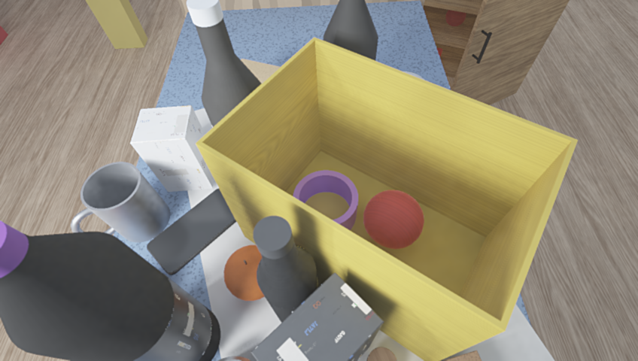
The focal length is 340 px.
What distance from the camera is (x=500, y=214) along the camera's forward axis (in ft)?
1.465

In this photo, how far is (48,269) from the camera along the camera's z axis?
0.677 ft

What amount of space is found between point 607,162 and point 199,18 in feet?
5.037

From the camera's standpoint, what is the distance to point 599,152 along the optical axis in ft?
4.314

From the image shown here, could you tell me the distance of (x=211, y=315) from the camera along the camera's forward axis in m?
0.427

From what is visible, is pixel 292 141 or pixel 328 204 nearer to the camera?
pixel 292 141

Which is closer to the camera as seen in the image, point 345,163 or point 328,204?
point 328,204

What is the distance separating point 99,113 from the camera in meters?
1.534

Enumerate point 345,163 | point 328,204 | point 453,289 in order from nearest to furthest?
point 453,289, point 328,204, point 345,163

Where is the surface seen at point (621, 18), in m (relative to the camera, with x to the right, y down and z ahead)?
(1.554, -0.834, 1.772)

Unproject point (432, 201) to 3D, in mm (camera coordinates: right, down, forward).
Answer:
(170, 32, 513)

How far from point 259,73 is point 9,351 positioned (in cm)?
112.9

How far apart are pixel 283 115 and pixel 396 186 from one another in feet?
0.707

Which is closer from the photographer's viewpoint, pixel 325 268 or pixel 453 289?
pixel 325 268

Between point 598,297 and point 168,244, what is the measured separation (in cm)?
120.1

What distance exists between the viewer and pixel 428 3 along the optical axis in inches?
53.45

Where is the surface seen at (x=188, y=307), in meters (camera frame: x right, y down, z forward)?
(-0.132, 0.129, 0.349)

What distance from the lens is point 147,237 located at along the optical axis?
0.513 meters

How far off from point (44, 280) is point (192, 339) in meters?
0.190

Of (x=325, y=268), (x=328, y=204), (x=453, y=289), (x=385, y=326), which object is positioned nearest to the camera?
(x=325, y=268)

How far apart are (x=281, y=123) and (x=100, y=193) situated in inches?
11.07

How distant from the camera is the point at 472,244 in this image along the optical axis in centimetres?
49.5

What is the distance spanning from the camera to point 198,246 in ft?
1.653
